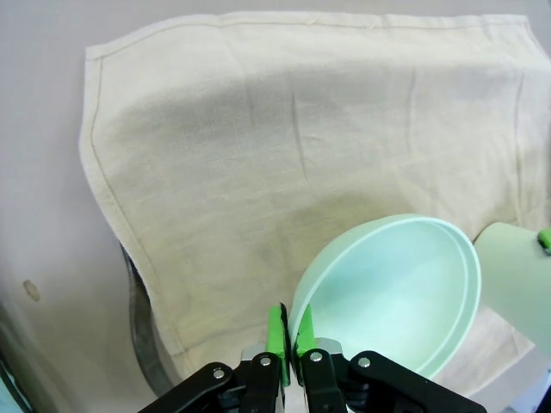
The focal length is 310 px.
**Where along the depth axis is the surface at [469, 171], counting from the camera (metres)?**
0.212 m

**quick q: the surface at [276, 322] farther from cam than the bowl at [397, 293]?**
Nope

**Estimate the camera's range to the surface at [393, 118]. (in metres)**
0.183 m

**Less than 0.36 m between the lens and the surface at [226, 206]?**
Yep

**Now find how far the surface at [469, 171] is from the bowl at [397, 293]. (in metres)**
0.130 m

